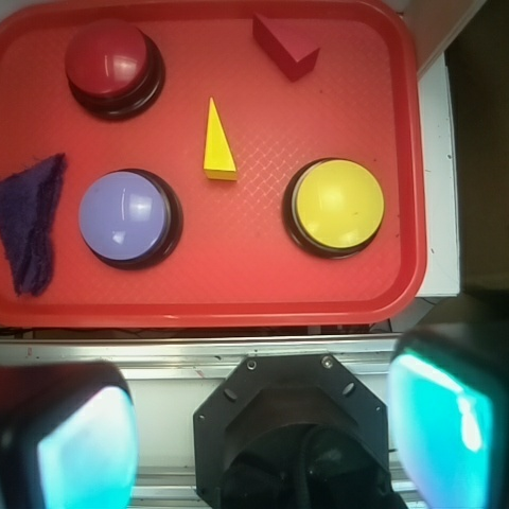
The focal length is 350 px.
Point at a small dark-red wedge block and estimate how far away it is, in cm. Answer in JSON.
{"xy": [287, 48], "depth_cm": 28.8}
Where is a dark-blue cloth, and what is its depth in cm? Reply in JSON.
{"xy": [29, 217], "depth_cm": 29.4}
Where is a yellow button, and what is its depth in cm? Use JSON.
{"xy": [335, 207], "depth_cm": 28.1}
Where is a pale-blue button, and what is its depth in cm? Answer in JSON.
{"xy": [128, 217], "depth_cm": 27.5}
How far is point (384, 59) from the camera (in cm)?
32.4
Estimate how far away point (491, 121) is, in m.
0.306
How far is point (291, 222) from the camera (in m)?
0.297
